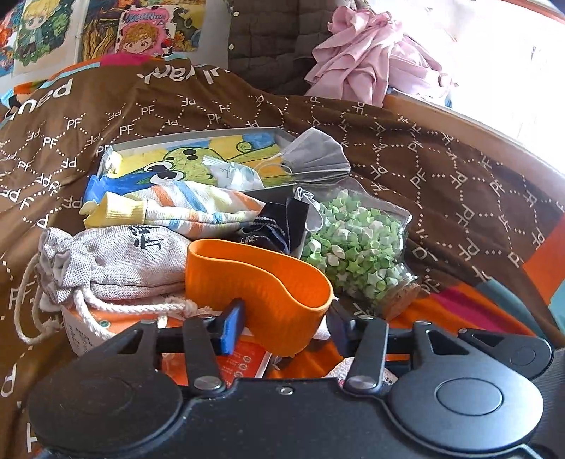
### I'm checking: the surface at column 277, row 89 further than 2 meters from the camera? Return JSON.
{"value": false}

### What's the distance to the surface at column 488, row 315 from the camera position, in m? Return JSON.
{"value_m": 0.212}

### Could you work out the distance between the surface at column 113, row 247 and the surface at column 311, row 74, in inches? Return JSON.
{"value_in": 27.8}

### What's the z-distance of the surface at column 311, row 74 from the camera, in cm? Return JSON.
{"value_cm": 62.6}

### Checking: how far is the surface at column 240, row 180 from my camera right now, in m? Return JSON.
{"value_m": 0.315}

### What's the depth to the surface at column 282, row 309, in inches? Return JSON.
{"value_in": 5.1}

